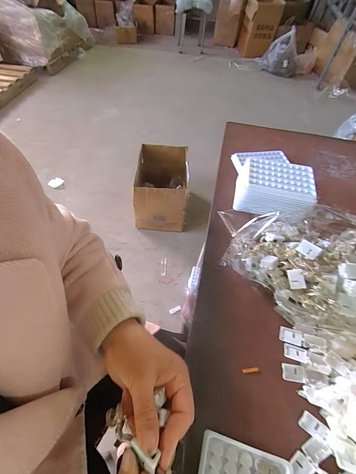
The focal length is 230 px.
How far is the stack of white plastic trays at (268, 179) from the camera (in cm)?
49.4
